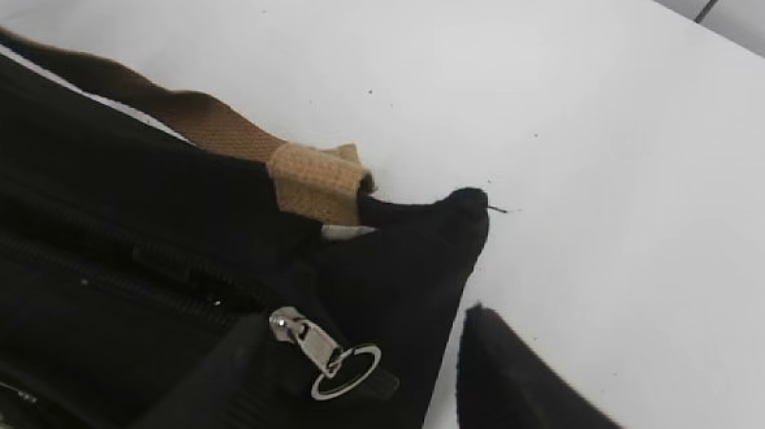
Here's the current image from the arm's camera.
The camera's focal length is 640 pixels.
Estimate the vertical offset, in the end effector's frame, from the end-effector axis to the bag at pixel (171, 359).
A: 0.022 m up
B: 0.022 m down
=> B
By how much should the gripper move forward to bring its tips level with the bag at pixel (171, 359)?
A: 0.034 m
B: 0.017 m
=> A
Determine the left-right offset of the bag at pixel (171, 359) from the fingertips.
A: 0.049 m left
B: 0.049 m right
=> A
